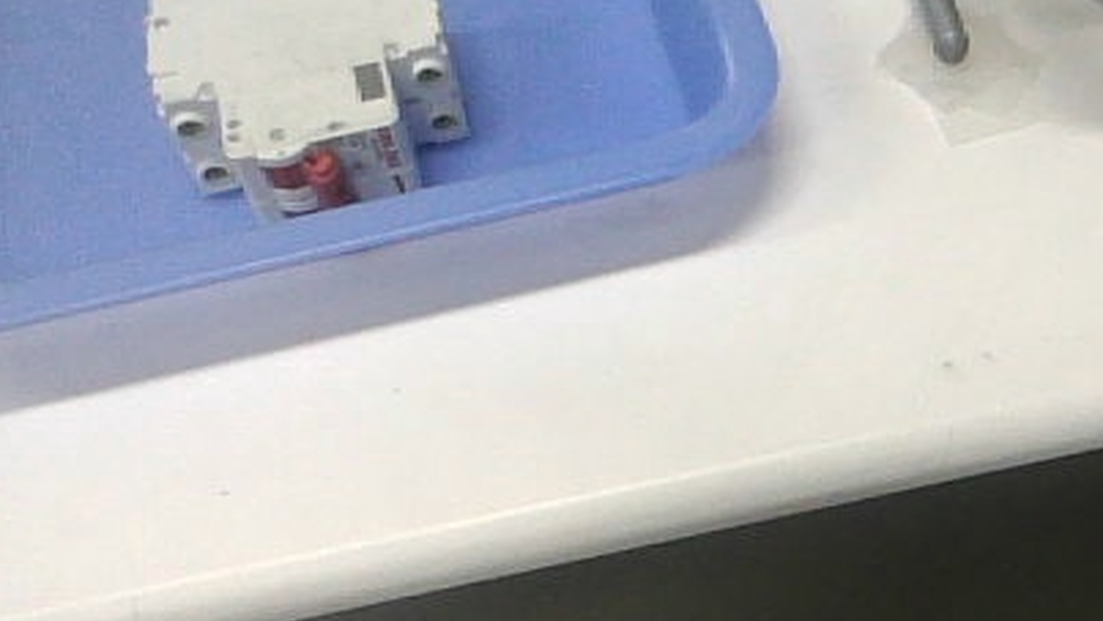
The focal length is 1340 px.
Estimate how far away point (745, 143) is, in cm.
35.2
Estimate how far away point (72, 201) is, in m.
0.383
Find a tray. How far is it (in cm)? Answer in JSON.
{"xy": [655, 58], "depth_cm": 39.9}
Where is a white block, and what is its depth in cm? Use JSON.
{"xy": [294, 102], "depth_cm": 34.9}
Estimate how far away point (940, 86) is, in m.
0.395
